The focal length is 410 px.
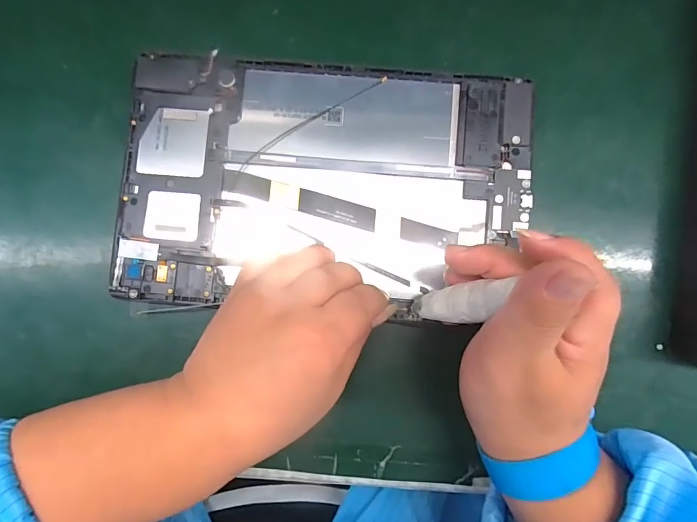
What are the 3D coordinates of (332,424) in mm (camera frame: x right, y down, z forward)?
(-11, 99, 246)

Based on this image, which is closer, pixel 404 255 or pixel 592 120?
pixel 404 255

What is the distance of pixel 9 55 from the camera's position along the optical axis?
25.9cm

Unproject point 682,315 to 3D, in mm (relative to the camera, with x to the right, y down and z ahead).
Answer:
(193, 32, 252)

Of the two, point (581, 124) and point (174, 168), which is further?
point (581, 124)

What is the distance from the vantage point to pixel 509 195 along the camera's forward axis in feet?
0.80

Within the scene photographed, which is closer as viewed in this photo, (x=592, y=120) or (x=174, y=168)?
(x=174, y=168)

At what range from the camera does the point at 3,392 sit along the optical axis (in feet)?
0.78

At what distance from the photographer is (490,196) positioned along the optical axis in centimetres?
24.4

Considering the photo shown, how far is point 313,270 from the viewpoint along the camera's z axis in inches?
8.02

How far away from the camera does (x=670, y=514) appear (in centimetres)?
17.9

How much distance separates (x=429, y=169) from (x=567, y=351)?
0.12 meters

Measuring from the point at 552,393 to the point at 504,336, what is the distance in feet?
0.10

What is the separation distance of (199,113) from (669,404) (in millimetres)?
332

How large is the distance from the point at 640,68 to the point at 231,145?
26.3 centimetres

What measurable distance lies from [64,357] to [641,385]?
0.35 m

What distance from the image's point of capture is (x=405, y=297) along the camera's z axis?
0.790 feet

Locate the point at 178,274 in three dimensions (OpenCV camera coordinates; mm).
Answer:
(-101, 8, 233)

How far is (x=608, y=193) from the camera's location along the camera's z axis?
0.27m

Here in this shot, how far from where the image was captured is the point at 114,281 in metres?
0.23

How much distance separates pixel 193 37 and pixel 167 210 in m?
0.11
